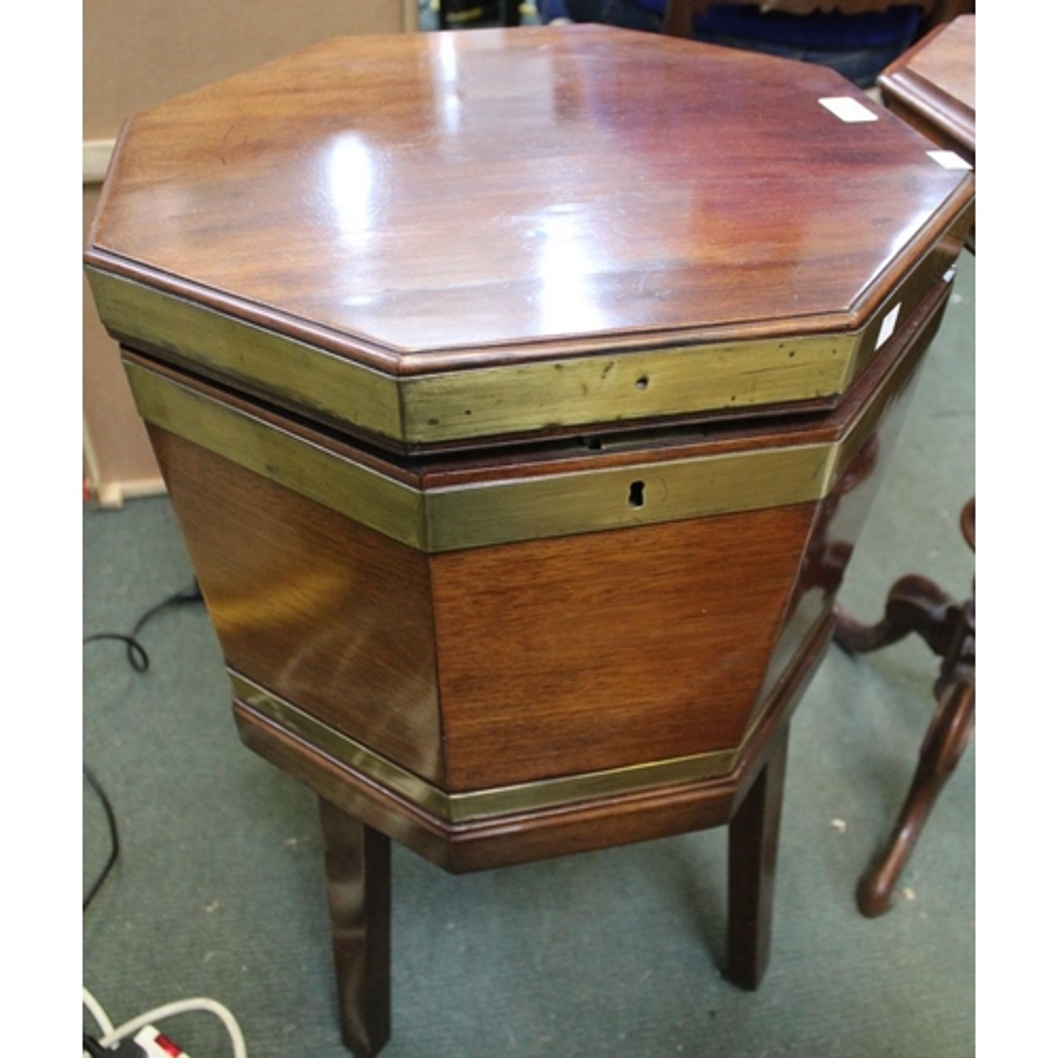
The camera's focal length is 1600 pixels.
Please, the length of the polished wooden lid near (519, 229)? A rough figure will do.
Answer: approximately 18 inches
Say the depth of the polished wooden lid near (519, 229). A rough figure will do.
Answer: approximately 34 inches
